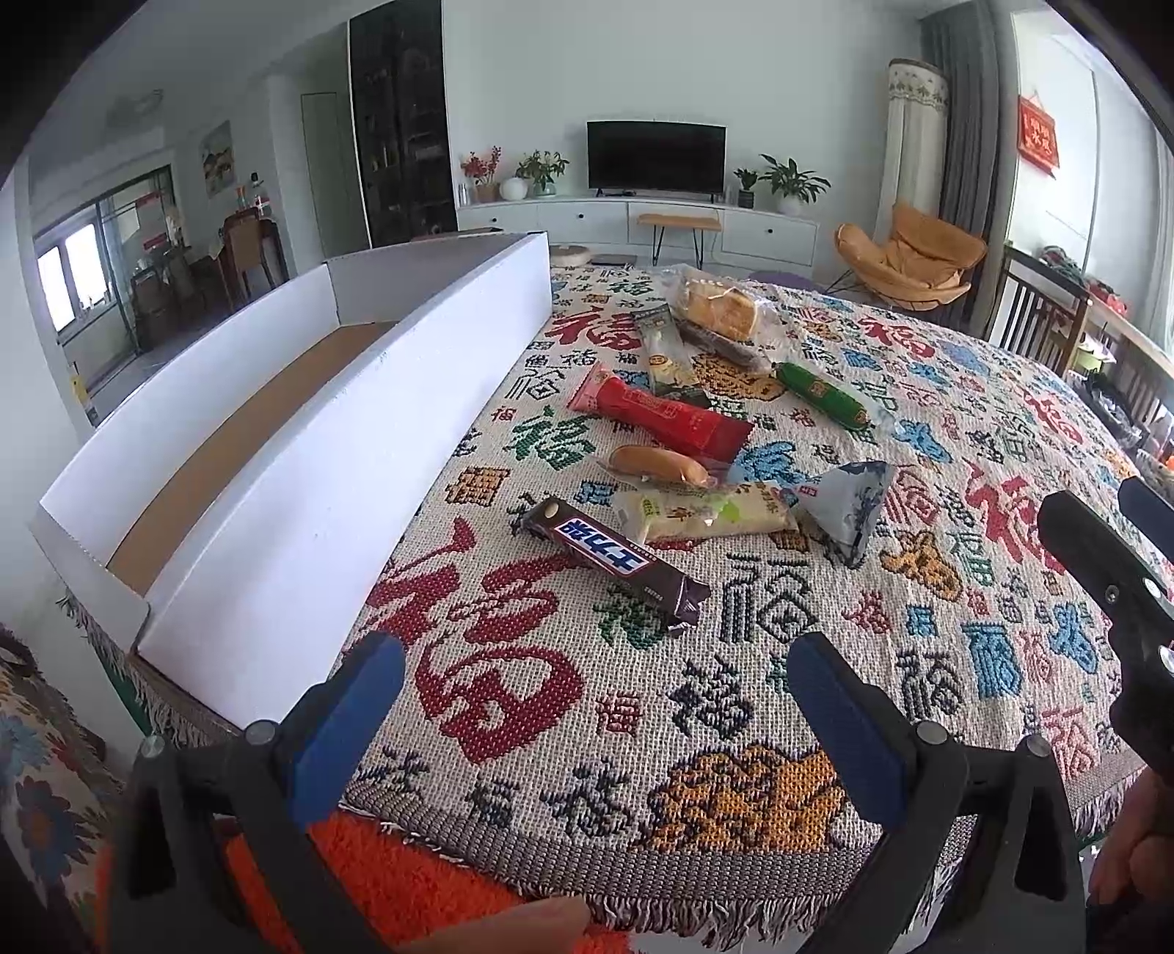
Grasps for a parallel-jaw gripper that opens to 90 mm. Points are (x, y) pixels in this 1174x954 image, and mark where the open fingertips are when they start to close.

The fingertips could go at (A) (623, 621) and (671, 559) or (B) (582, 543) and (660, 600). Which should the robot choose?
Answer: A

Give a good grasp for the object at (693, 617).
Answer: [[586, 596], [635, 539]]

